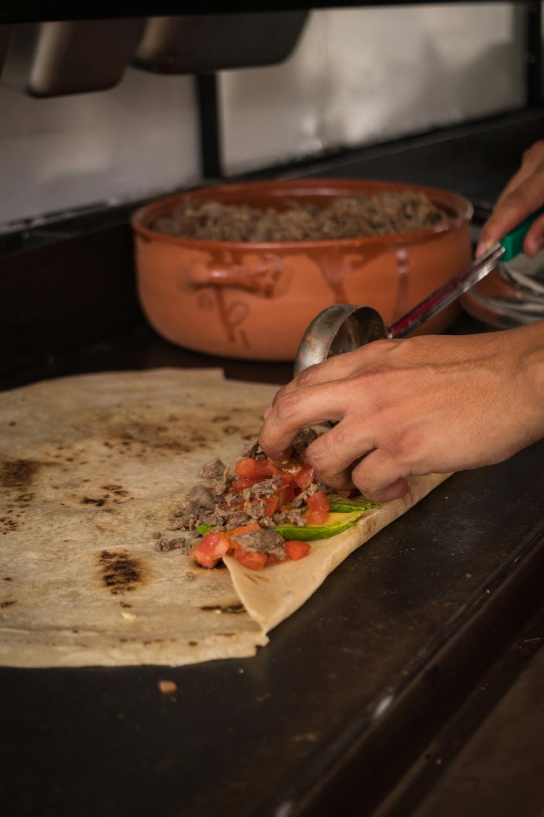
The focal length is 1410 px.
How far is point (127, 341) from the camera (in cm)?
124.3
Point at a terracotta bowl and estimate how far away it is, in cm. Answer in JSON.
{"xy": [289, 272], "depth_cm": 109.8}
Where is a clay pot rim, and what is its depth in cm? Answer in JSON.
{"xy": [304, 189], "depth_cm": 127.9}
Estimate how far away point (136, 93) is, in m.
1.35
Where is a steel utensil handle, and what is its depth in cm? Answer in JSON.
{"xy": [446, 293], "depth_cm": 104.6}
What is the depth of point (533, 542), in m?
0.89
